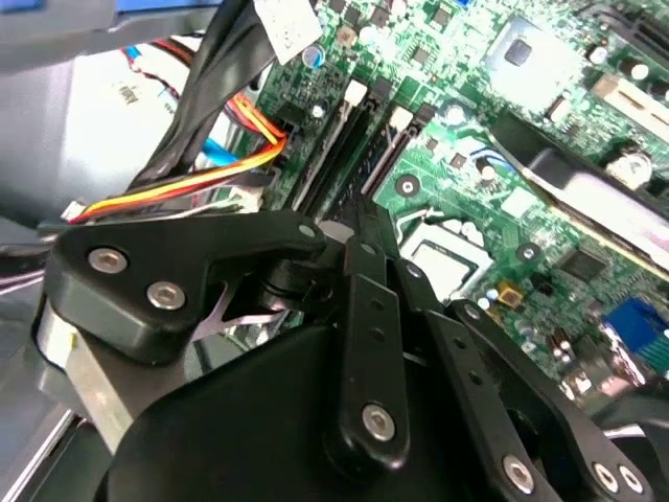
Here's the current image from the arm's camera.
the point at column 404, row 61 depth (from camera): 7 inches
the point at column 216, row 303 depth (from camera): 4 inches
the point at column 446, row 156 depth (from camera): 8 inches
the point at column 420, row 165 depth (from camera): 8 inches
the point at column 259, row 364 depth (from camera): 3 inches
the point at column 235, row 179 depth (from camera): 6 inches
